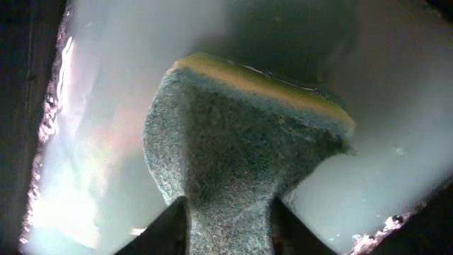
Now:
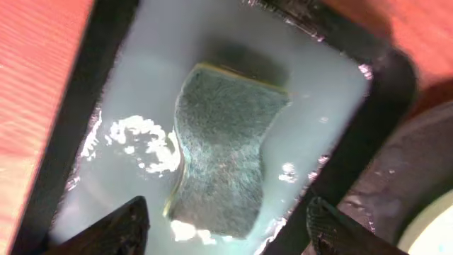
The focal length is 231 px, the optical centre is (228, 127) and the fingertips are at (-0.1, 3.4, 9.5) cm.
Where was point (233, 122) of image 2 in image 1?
[238, 171]
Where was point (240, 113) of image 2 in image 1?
[250, 158]
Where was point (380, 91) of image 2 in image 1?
out of view
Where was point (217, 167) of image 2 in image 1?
[209, 233]
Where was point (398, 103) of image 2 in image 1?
out of view
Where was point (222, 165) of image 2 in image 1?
[217, 232]
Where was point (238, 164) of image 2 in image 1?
[245, 228]
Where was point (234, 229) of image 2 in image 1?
out of view
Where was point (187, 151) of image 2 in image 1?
[166, 197]
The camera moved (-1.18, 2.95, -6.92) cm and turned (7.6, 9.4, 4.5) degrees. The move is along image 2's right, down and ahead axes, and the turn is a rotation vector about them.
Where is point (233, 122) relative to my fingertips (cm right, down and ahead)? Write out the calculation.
Match in image 1: (238, 171)
Lens distortion: small
Without the rotation = (238, 171) rotated by (-7.6, -9.4, -4.5) degrees = (204, 205)
Parallax in y = 205 - 122 = 83 px
Pixels from centre = 205 - 127 = 78 px
Depth = (focal length * move down - pixels from centre * move ahead) / parallax = (231 * 2.95 - 78 * (-6.92)) / 83 = (681.45 - (-539.76)) / 83 = 1221.21 / 83 = 14.7 cm
Right of the camera = (x - centre x) * depth / focal length = (233 - 228) * 14.7 / 231 = 0.3 cm
Down from the camera = (y - centre y) * depth / focal length = (122 - 127) * 14.7 / 231 = -0.3 cm
From the fingertips = (right, down, depth) - fingertips = (0.3, -0.3, 14.7) - (-0.1, 3.4, 9.5) = (0.4, -3.7, 5.2) cm
Between the fingers? no
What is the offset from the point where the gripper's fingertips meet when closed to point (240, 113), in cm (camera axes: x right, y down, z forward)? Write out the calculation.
Match in image 1: (250, 158)
Lens distortion: small
Without the rotation = (250, 158) rotated by (-7.6, -9.4, -4.5) degrees = (216, 189)
Parallax in y = 189 - 113 = 76 px
Pixels from centre = 189 - 127 = 62 px
Depth = (focal length * move down - pixels from centre * move ahead) / parallax = (231 * 2.95 - 62 * (-6.92)) / 76 = (681.45 - (-429.04)) / 76 = 1110.49 / 76 = 14.6 cm
Right of the camera = (x - centre x) * depth / focal length = (240 - 228) * 14.6 / 231 = 0.8 cm
Down from the camera = (y - centre y) * depth / focal length = (113 - 127) * 14.6 / 231 = -0.9 cm
From the fingertips = (right, down, depth) - fingertips = (0.8, -0.9, 14.6) - (-0.1, 3.4, 9.5) = (0.9, -4.3, 5.1) cm
Between the fingers? no
